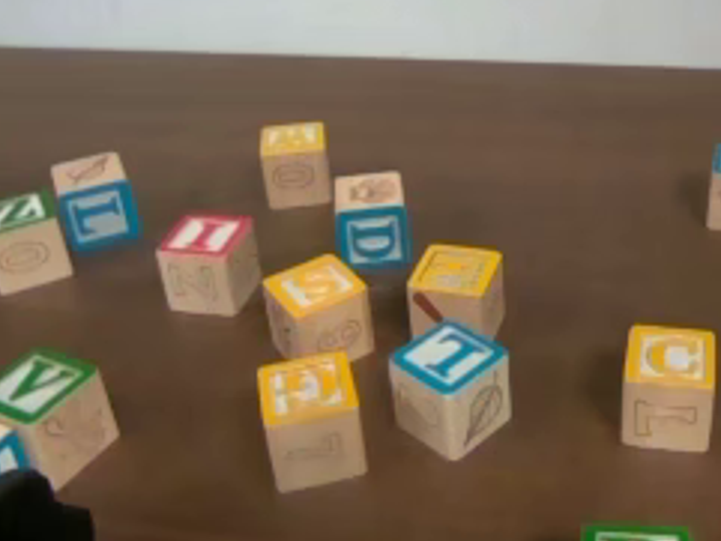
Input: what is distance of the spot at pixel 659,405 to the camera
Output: about 0.321 m
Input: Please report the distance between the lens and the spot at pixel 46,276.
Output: about 0.460 m
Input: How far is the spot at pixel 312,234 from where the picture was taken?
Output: about 0.473 m
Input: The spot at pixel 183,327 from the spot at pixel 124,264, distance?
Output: about 0.062 m
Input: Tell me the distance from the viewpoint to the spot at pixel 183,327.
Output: about 0.423 m
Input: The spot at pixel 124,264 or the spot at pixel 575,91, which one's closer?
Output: the spot at pixel 124,264
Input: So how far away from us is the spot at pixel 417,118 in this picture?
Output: about 0.565 m
